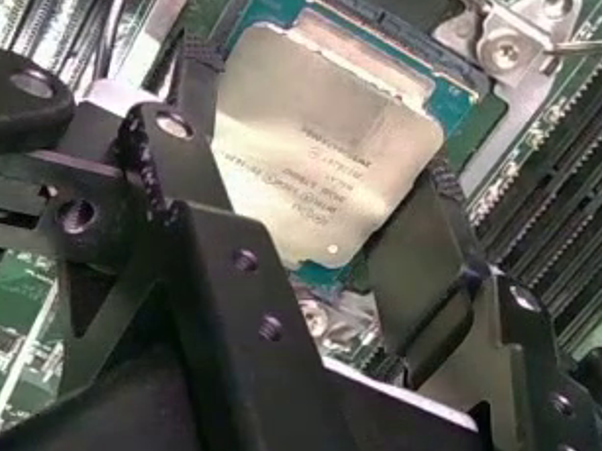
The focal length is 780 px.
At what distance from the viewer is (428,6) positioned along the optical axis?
0.480 feet

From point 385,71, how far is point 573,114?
43 mm

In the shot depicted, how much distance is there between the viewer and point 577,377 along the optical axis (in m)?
0.121

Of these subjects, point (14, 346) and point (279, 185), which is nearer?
point (279, 185)

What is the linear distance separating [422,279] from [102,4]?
0.078 meters

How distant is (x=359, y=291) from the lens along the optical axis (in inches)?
6.86

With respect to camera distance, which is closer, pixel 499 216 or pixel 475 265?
pixel 475 265

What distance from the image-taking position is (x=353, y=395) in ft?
0.294

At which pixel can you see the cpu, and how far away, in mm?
(328, 151), 148 mm

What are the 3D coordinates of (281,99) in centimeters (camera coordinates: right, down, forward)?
(-0.4, -2.3, 14.2)

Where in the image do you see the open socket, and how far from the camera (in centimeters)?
[406, 8], 14.6 centimeters

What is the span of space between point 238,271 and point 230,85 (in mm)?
62

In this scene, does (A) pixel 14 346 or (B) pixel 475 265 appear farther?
(A) pixel 14 346

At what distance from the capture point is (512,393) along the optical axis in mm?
99

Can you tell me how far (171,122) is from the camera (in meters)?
0.115

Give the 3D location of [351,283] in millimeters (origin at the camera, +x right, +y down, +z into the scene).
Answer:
(11, 13, 173)

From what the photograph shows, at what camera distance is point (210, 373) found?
7.5 centimetres

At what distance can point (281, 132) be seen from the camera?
5.73 inches

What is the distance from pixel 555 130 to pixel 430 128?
0.032 metres
